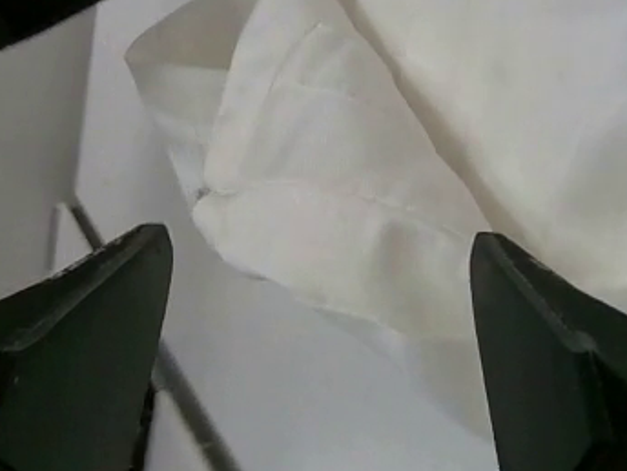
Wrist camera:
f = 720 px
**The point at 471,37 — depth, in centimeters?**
Looks like 29.5 centimeters.

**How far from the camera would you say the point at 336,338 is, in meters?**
It's 0.393 meters away.

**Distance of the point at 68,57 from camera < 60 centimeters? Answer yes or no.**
no

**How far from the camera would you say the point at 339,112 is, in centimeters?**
Looks like 26.8 centimeters.

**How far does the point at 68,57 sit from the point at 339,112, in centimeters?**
Best guess: 67.7 centimeters.

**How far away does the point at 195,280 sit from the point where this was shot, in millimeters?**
It's 559 millimeters away.

